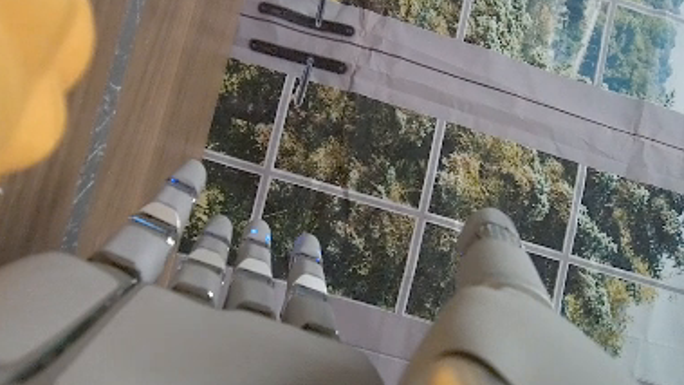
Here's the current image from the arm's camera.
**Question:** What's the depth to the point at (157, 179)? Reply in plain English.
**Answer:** It's about 13.1in away.

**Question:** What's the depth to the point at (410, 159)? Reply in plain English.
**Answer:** It's about 20.1in away.

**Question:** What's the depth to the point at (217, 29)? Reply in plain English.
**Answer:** It's about 16.5in away.

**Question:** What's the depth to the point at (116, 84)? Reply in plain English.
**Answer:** It's about 8.9in away.

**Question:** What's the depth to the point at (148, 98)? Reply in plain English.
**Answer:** It's about 10.9in away.

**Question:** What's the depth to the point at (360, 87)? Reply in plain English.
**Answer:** It's about 20.1in away.

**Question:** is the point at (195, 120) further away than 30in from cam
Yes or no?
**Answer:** no

